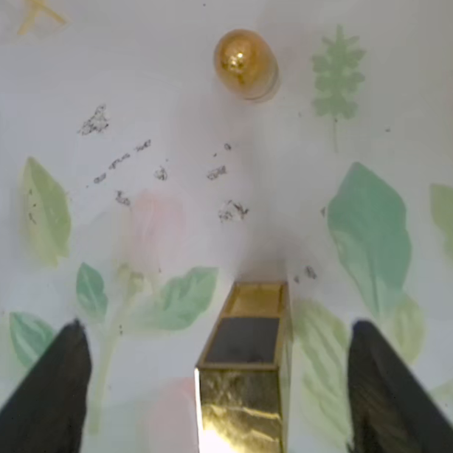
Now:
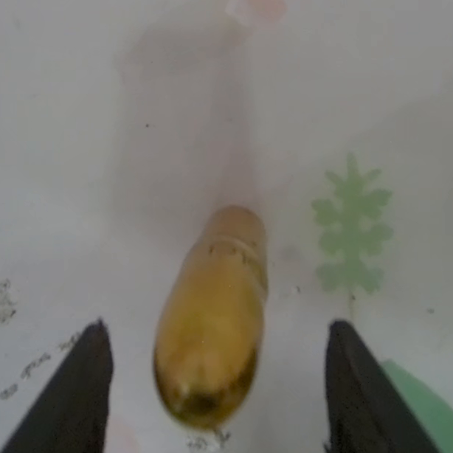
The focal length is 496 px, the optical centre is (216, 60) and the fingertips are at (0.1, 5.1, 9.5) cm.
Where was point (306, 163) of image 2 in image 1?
[309, 31]
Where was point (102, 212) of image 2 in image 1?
[170, 60]
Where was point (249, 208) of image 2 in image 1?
[269, 60]
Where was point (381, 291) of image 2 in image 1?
[355, 117]
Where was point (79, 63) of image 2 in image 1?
out of view
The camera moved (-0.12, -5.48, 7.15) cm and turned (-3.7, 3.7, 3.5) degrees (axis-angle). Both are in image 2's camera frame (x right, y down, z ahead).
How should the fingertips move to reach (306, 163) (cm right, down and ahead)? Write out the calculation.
In image 1: (309, 31)
Lens distortion: small
Corrected for the turn = (309, 31) rotated by (3.7, -3.7, -3.5) degrees = (274, -5)
Shift in y = -5 - 163 = -168 px
Pixels from centre = -5 - 60 = -65 px
Depth = (focal length * move down - pixels from centre * move ahead) / shift = (496 * (-5.48) - (-65) * 7.15) / (-168) = (-2718.08 - (-464.75)) / (-168) = -2253.33 / (-168) = 13.4 cm
Right of the camera ≈ 2.4 cm
Down from the camera ≈ 2.6 cm
From the fingertips = (right, down, depth) - fingertips = (2.4, 2.6, 13.4) - (0.1, 5.1, 9.5) = (2.3, -2.5, 3.9) cm
Between the fingers? no
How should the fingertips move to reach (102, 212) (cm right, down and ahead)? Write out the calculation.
In image 1: (170, 60)
Lens distortion: small
Corrected for the turn = (170, 60) rotated by (3.7, -3.7, -3.5) degrees = (136, 32)
Shift in y = 32 - 212 = -180 px
Pixels from centre = 32 - 60 = -28 px
Depth = (focal length * move down - pixels from centre * move ahead) / shift = (496 * (-5.48) - (-28) * 7.15) / (-180) = (-2718.08 - (-200.2)) / (-180) = -2517.88 / (-180) = 14.0 cm
Right of the camera ≈ -3.2 cm
Down from the camera ≈ 4.0 cm
From the fingertips = (right, down, depth) - fingertips = (-3.2, 4.0, 14.0) - (0.1, 5.1, 9.5) = (-3.3, -1.1, 4.5) cm
Between the fingers? no
